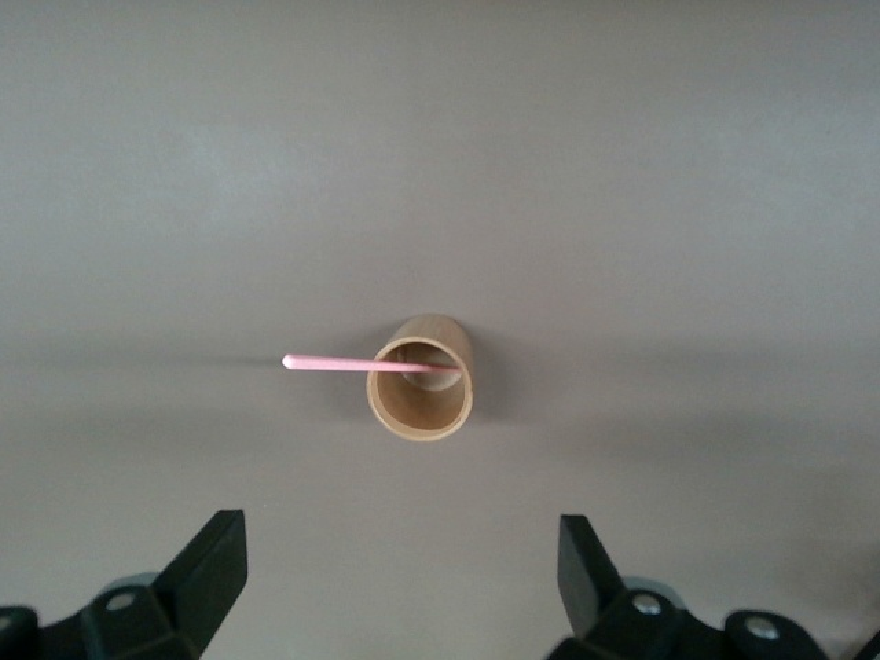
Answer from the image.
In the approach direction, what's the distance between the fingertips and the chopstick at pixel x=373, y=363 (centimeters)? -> 22.9 cm from the fingertips.
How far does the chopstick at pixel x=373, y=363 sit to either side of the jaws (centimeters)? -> I'd say 3.8 cm left.
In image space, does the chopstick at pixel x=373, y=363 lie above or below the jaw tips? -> The chopstick at pixel x=373, y=363 appears above the jaw tips in the photo.
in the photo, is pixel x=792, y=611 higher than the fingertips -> No.
